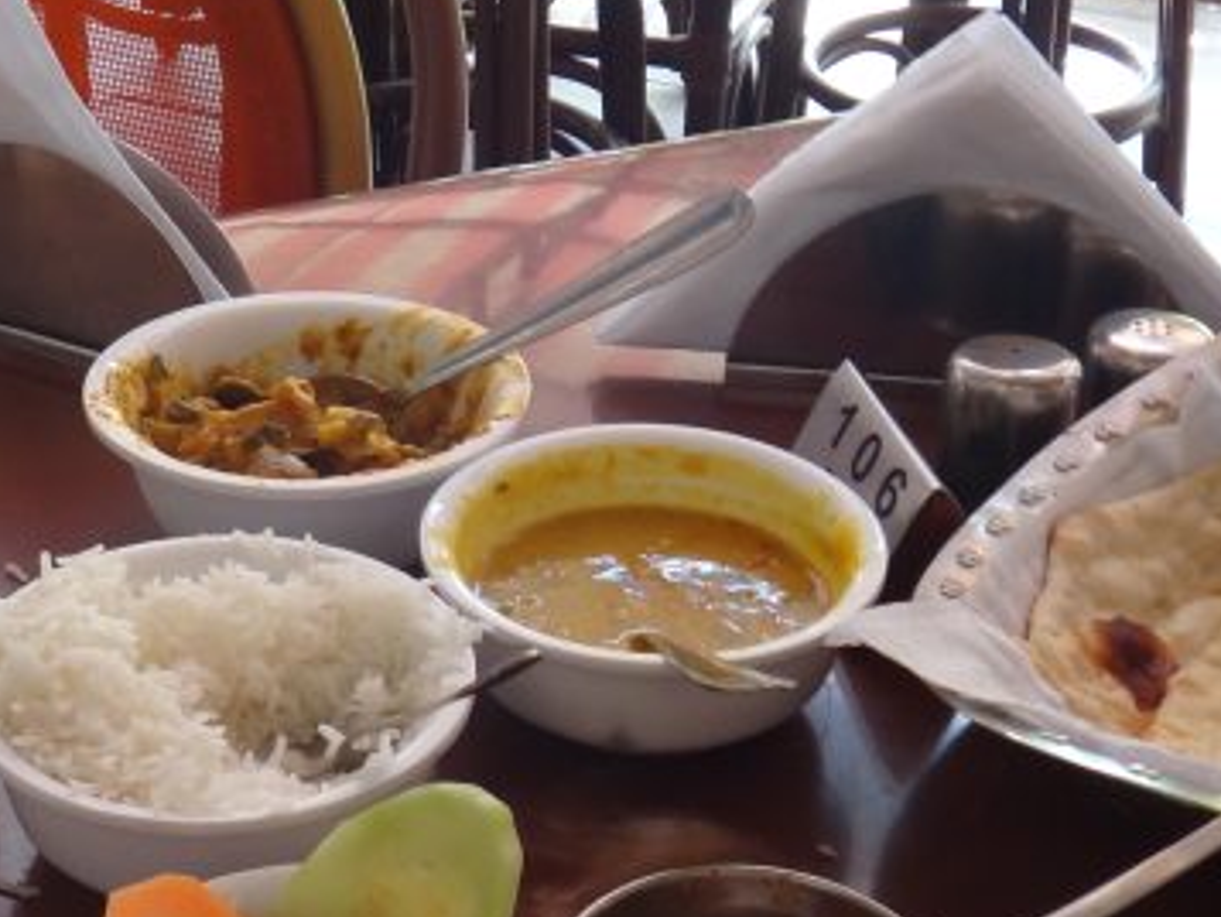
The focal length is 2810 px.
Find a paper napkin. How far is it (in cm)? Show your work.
Pixel: (938, 148)
Edge pixels: (596, 330), (1120, 148)
Span in the image = sqrt((1120 - 596)^2 + (330 - 148)^2) = 555 px
True span ≈ 17.2 cm
Distance = focal length * true span / span in the image = 2810 * 17.2 / 555 = 87.1 cm
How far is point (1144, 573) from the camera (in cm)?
76.1
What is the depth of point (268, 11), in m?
1.153
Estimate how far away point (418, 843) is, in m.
0.588
